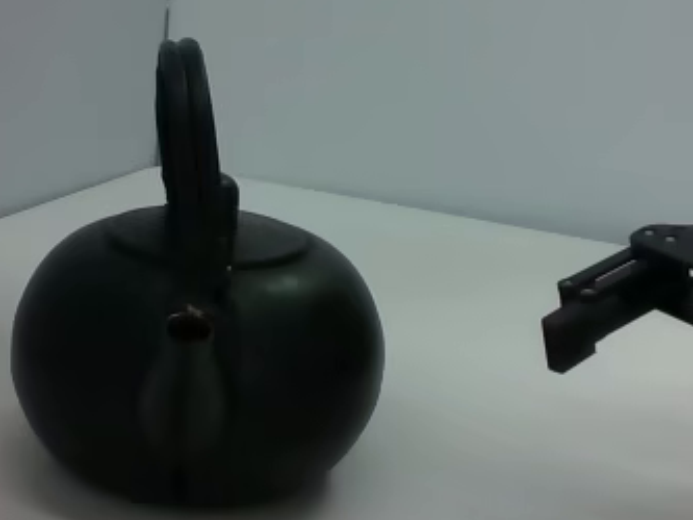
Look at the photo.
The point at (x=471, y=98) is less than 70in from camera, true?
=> yes
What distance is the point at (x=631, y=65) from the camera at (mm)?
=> 822mm
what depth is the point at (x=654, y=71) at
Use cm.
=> 82.0cm
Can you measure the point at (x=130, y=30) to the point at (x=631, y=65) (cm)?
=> 33.1cm
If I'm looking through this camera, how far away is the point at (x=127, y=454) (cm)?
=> 40.7cm
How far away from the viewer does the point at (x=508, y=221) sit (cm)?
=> 87.3cm
